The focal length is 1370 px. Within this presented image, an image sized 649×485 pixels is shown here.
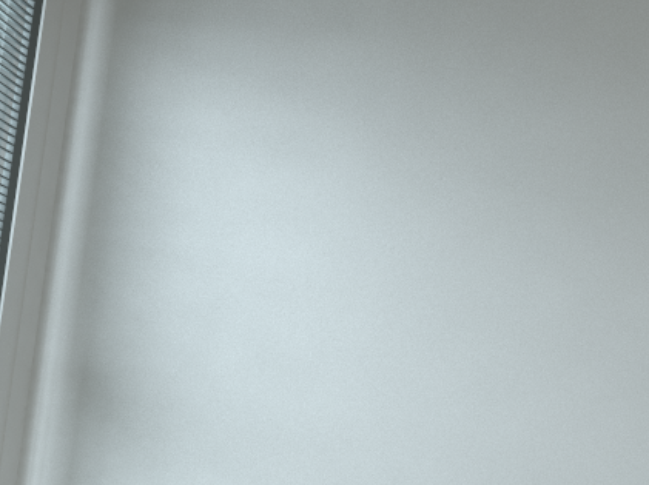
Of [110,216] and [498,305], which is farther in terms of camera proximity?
[110,216]

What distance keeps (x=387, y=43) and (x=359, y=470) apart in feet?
3.49

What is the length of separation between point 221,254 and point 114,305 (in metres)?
0.29

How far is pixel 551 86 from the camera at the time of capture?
3330mm

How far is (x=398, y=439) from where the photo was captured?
325 cm

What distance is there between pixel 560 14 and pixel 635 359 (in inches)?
34.7

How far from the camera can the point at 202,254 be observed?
3450mm

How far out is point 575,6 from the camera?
3358mm

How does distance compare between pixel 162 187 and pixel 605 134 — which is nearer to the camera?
pixel 605 134

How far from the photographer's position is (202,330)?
3412mm

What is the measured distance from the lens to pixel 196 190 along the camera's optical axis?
3.49 meters

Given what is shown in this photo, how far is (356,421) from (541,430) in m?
0.44

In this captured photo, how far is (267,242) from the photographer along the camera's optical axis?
342 centimetres

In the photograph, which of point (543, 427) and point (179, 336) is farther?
point (179, 336)

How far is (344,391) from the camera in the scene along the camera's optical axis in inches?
130

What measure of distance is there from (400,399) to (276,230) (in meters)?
0.53

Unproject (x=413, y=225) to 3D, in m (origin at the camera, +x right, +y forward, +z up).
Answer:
(0.22, 3.34, 0.04)

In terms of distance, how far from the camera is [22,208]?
11.2 feet

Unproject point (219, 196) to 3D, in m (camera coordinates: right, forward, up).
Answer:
(-0.26, 3.47, 0.12)

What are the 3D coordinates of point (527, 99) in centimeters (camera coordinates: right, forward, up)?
(50, 334, 35)

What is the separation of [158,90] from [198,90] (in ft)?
0.35
